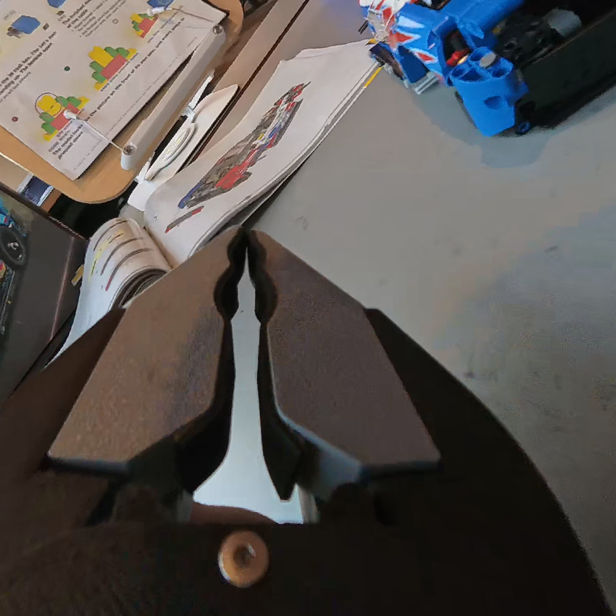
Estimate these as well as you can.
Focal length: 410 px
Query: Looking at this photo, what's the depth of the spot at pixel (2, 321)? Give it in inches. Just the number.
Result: 18.6
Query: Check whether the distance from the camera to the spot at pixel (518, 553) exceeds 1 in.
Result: Yes.
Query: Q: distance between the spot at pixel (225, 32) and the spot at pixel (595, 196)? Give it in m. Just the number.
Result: 0.498
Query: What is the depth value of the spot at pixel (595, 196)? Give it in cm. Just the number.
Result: 15.4
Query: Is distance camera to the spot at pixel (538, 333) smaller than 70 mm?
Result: No.
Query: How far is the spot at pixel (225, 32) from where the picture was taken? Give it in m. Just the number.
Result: 0.484
